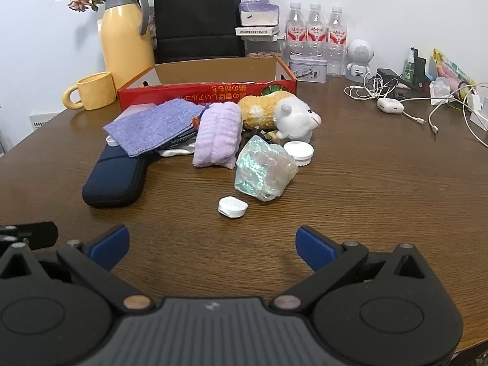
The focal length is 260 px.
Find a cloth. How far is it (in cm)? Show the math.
Location: (219, 133)
Opposite edges: (198, 132), (240, 138)
Span in the image = sqrt((240 - 198)^2 + (138 - 132)^2) = 42 px
Physical span ≈ 5.4 cm
Depth = focal length * physical span / span in the image = 260 * 5.4 / 42 = 33.4 cm
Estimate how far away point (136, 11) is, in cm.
53.7
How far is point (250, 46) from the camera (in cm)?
63.2
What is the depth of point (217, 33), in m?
0.64
